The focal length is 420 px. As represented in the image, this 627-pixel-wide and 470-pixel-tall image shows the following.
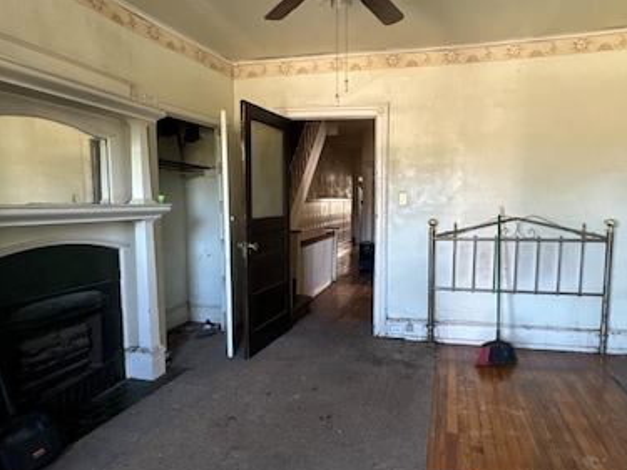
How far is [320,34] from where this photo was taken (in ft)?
10.8

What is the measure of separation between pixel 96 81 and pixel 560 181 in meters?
3.36

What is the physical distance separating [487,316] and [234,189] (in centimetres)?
239

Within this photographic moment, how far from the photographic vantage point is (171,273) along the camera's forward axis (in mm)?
4080

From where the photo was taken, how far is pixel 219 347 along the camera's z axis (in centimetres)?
352

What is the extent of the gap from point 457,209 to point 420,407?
5.66ft

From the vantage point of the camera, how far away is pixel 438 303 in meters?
3.59

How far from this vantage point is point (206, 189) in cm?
412

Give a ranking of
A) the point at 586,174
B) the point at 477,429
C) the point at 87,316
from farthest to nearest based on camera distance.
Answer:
1. the point at 586,174
2. the point at 87,316
3. the point at 477,429

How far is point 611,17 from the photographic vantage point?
9.19 ft

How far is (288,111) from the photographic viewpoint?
12.8 ft

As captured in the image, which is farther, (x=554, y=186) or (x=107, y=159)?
(x=554, y=186)

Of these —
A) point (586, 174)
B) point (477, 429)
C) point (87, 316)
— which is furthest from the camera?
point (586, 174)

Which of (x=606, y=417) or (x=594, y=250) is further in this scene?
(x=594, y=250)

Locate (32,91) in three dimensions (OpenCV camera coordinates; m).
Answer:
(-1.35, -0.69, 2.18)

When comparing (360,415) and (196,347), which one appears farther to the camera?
(196,347)

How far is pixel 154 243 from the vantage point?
3064 millimetres

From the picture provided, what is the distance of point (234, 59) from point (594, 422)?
389cm

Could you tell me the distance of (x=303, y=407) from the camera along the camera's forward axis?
2504 mm

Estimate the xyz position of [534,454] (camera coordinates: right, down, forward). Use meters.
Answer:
(1.10, 1.09, 1.96)

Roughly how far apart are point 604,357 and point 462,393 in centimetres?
142

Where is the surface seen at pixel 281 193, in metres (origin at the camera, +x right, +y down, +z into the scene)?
(-0.27, -0.37, 3.86)

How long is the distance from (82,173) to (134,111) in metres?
0.48
